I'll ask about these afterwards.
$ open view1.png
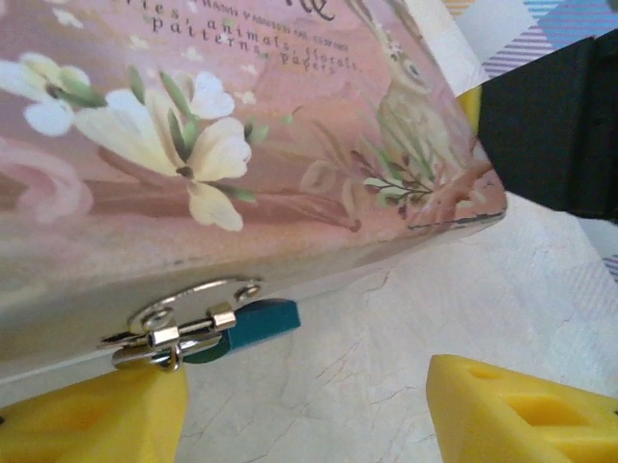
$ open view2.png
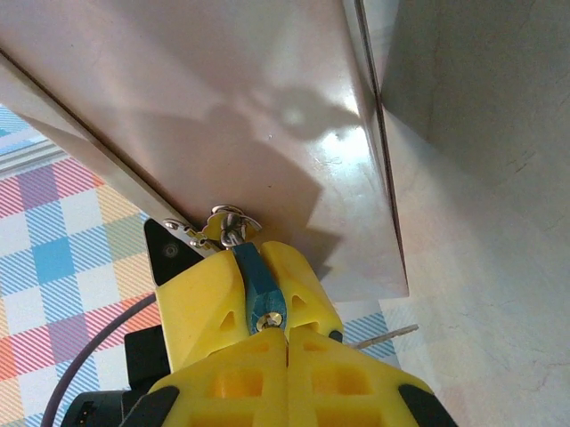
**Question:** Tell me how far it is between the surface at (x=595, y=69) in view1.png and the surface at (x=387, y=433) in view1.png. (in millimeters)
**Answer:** 163

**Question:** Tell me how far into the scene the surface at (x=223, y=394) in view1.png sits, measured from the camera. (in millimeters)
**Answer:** 132

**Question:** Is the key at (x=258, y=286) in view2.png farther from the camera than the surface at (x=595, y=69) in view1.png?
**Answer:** No

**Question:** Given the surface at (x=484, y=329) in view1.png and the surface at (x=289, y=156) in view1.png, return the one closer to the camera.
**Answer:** surface at (x=289, y=156) in view1.png

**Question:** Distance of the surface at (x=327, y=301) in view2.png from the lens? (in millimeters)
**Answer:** 123

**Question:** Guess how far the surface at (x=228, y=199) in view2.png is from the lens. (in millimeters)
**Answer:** 124

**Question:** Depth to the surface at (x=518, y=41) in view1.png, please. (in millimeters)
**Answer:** 570

